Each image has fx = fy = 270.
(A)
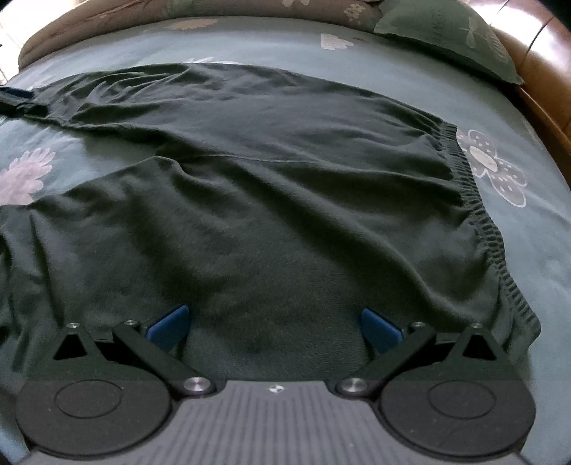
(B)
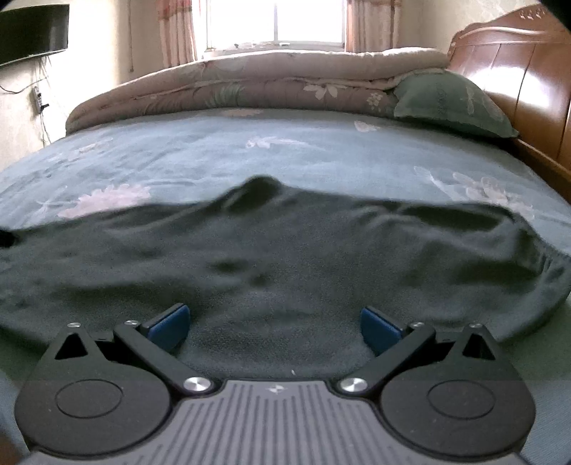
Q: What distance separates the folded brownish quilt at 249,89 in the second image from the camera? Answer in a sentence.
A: The estimated depth of the folded brownish quilt at 249,89 in the second image from the camera is 82.1 cm.
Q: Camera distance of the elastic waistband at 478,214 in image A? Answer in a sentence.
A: In camera coordinates, the elastic waistband at 478,214 in image A has a depth of 17.5 cm.
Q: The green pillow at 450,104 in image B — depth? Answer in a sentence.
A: The photo places the green pillow at 450,104 in image B at a depth of 58.5 cm.
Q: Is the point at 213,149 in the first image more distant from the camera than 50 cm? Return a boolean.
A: False
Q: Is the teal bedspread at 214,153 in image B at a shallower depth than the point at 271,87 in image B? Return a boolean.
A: True
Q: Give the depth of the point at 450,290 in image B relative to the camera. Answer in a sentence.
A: From the lens, the point at 450,290 in image B is about 15.9 cm away.
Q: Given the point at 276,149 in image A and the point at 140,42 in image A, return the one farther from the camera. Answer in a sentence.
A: Comparing how far the point at 276,149 in image A and the point at 140,42 in image A are from the camera, the farther is the point at 140,42 in image A.
